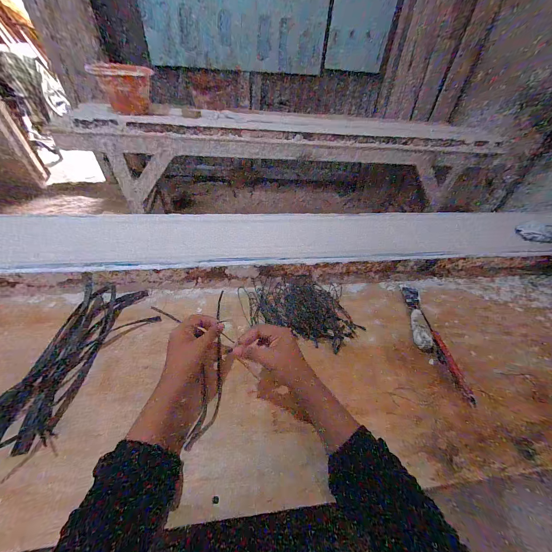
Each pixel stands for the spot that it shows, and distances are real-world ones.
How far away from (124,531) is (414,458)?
1.263ft

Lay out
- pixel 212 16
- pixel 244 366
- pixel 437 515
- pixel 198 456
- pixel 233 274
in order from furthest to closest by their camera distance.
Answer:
pixel 212 16 → pixel 233 274 → pixel 244 366 → pixel 198 456 → pixel 437 515

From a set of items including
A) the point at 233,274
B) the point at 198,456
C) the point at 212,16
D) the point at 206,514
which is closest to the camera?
the point at 206,514

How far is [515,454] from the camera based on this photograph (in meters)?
0.364

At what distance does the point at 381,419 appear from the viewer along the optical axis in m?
0.402

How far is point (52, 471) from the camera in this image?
325 millimetres

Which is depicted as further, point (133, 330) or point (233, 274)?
point (233, 274)

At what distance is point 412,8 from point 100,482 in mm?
2543

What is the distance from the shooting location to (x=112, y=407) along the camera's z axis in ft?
1.250

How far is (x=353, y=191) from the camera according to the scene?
4.824 ft

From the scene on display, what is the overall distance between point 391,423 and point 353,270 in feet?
1.078

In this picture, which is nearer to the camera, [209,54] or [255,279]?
[255,279]

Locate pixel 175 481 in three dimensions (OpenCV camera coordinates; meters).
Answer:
(-0.131, 0.267, 0.322)

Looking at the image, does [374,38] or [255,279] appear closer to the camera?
[255,279]

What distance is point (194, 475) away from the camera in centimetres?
33.2

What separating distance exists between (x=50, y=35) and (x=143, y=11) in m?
0.626

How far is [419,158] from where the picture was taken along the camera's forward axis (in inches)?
55.21

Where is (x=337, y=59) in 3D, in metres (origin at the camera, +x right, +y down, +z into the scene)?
(0.457, -1.601, 1.834)

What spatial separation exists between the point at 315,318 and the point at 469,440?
11.78 inches

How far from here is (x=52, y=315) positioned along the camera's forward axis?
19.18 inches

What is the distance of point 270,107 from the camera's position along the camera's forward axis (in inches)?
81.60

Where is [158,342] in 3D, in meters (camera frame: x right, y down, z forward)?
(-0.215, 0.121, 0.454)

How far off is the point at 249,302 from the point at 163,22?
215.5 centimetres
